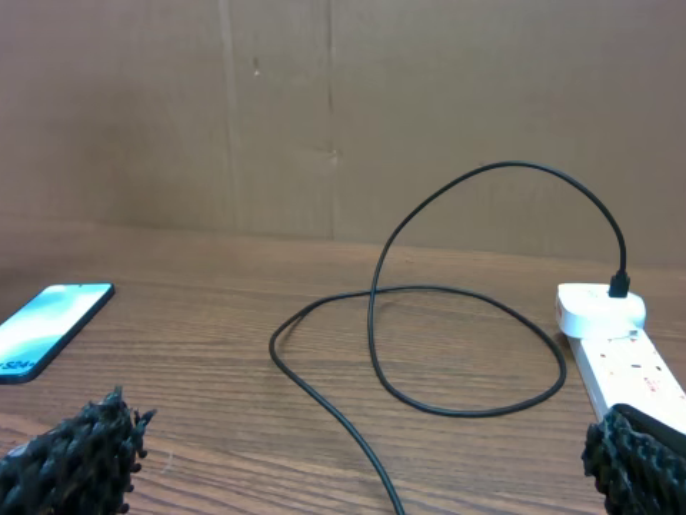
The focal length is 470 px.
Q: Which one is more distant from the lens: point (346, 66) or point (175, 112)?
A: point (175, 112)
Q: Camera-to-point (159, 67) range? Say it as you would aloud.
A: sixty-three centimetres
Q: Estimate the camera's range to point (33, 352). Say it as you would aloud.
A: forty-three centimetres
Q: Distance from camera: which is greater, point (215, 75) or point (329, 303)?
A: point (215, 75)
